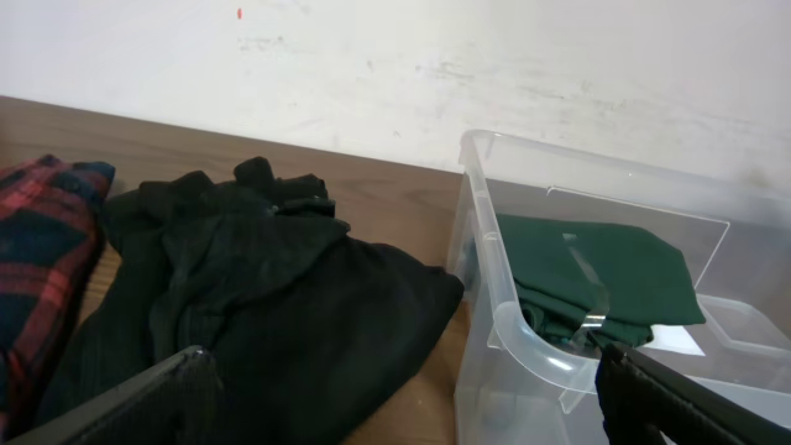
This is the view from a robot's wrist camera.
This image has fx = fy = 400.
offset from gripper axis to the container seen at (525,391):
right 59mm, down 77mm
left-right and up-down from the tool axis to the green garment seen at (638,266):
right 206mm, down 110mm
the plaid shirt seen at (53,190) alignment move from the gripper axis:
left 278mm, down 46mm
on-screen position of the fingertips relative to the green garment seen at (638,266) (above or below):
below
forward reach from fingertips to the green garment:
219mm
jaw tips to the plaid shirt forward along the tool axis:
228mm
